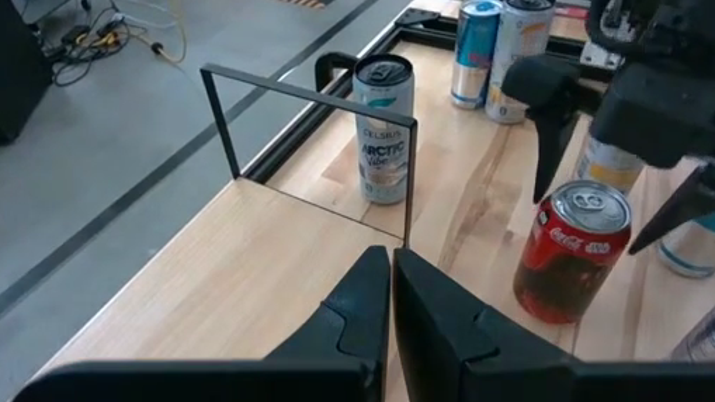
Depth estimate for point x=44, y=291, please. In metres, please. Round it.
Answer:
Roughly 1.4 m.
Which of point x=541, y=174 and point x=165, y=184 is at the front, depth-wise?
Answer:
Point x=541, y=174.
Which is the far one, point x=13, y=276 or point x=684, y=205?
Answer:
Point x=13, y=276.
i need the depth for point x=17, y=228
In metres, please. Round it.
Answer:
Roughly 1.6 m.
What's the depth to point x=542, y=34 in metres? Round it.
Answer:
Roughly 0.5 m.
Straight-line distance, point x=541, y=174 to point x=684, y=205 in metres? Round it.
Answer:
Roughly 0.1 m.
